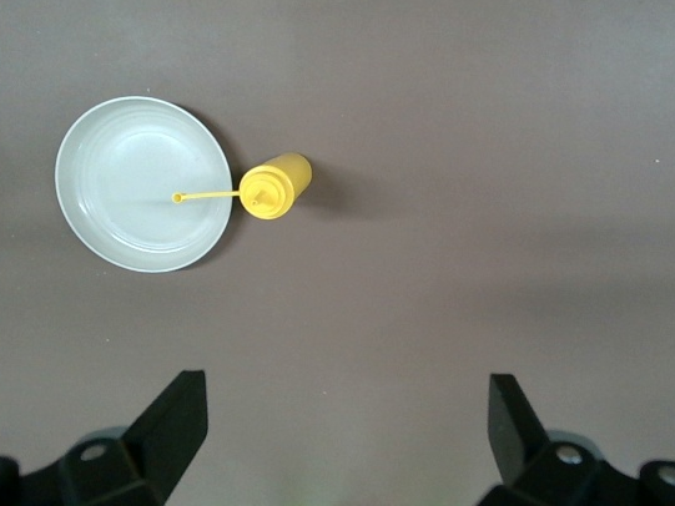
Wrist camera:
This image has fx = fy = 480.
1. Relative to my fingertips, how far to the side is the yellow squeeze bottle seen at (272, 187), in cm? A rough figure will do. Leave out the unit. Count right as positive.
-8
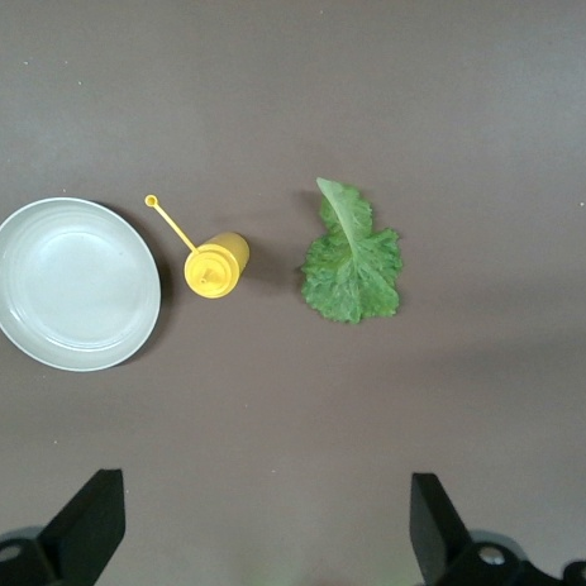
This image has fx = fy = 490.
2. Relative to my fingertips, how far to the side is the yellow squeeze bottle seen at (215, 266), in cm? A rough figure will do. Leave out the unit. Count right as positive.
-6
